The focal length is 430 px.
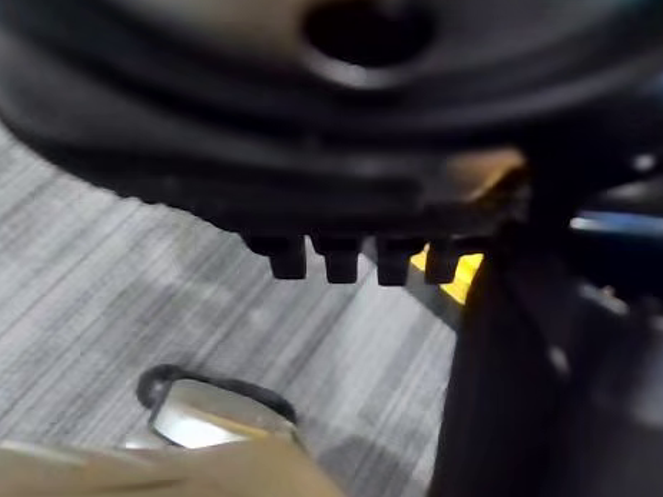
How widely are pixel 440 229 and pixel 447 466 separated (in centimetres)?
3.8

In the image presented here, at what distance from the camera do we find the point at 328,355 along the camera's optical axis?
1.963ft

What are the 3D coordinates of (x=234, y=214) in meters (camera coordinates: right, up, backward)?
(-0.016, 0.006, -0.076)

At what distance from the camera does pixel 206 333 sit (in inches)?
22.40

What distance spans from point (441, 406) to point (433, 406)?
1.5 cm

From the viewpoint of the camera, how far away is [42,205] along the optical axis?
56.7cm

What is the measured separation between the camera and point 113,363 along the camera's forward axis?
1.768 ft

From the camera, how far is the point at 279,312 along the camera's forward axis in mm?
596

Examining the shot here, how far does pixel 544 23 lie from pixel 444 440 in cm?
5.3

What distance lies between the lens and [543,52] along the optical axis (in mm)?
43

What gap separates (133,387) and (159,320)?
8.7cm

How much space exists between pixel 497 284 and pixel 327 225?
1.40 inches

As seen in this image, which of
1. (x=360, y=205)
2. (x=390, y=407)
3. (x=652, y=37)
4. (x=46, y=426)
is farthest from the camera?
(x=390, y=407)

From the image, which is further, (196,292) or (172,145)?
(196,292)

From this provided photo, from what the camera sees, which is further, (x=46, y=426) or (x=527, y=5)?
(x=46, y=426)

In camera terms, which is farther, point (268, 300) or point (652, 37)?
point (268, 300)

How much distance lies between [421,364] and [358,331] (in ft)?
0.375

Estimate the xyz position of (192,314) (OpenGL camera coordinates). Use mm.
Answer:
(-180, -88, -570)

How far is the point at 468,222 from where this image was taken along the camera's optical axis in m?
0.068

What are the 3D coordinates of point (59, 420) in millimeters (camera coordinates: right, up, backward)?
(-318, -203, -513)

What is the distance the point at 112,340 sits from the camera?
545 millimetres

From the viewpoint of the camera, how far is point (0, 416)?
0.503m

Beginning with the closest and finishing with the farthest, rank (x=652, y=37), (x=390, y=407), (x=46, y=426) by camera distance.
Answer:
(x=652, y=37), (x=46, y=426), (x=390, y=407)
